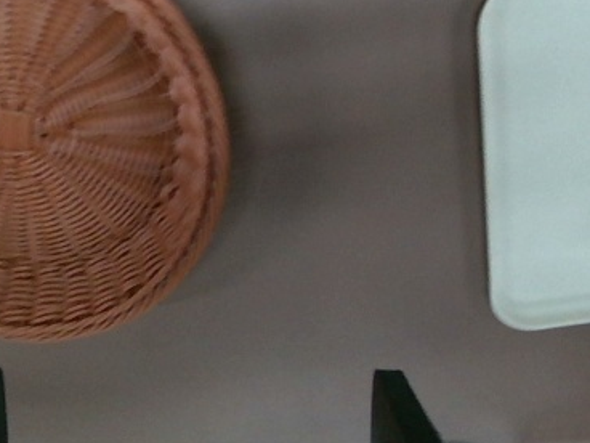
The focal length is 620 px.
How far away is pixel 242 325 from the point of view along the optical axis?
50.2cm

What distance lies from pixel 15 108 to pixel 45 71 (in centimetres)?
3.5

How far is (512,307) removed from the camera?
0.497 meters

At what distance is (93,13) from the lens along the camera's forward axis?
37.4 cm

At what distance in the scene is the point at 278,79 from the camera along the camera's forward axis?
16.25 inches

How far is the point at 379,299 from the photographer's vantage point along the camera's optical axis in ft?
1.626

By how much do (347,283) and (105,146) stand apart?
20.9 cm

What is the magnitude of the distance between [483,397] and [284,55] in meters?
0.331

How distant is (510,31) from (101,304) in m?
0.331

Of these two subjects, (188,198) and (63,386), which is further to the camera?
(63,386)

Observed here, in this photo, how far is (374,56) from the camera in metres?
0.409

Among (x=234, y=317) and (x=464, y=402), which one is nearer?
(x=234, y=317)

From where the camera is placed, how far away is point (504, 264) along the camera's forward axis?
48.2 cm

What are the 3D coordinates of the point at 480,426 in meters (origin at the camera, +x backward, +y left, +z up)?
(-0.556, -0.156, -0.173)

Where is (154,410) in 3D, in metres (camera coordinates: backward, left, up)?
(-0.539, 0.122, -0.162)

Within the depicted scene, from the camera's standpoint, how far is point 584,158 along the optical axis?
446mm

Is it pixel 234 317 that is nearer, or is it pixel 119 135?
pixel 119 135

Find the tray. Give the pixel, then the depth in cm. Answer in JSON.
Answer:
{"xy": [589, 138], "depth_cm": 44.0}
